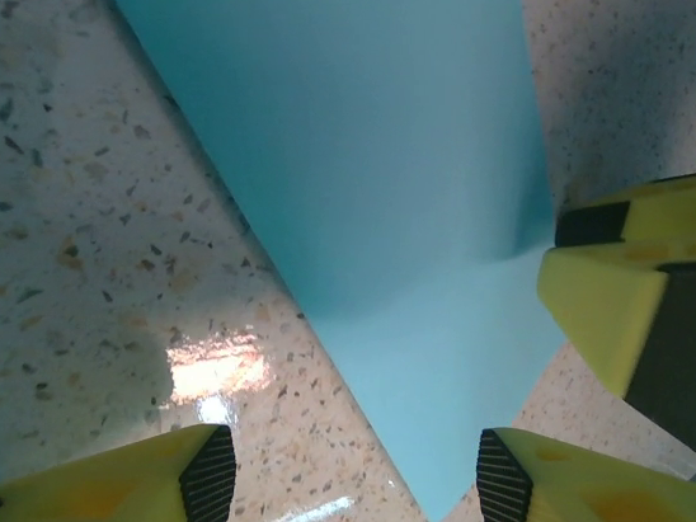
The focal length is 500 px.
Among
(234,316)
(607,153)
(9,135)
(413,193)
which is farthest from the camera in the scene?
(607,153)

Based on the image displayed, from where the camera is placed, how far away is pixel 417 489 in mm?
166

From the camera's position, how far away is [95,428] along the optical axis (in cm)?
9.4

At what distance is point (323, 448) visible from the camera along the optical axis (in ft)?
0.437

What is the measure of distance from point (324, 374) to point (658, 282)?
0.080 metres

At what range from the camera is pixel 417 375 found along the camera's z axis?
0.490ft

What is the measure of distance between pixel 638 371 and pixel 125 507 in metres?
0.112

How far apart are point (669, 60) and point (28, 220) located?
0.225 meters

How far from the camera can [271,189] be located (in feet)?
0.339

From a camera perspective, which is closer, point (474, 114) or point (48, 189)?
point (48, 189)

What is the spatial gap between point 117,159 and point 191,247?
21mm

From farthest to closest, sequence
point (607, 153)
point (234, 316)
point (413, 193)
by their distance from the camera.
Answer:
point (607, 153) → point (413, 193) → point (234, 316)

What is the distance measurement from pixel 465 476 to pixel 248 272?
0.419ft

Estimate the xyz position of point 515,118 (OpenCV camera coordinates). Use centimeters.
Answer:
(4.9, -4.2, 14.6)

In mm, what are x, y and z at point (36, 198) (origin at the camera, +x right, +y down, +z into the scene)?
(-50, -10, 79)

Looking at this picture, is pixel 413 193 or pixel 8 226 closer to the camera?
pixel 8 226

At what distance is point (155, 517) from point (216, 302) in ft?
0.154

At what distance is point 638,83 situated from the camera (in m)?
0.184

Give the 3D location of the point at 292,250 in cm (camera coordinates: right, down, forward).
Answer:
(-1.2, -0.2, 11.1)

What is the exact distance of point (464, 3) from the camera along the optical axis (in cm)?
12.2

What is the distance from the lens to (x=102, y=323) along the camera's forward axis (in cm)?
9.0

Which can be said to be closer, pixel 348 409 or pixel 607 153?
pixel 348 409

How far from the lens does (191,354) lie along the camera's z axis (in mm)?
102
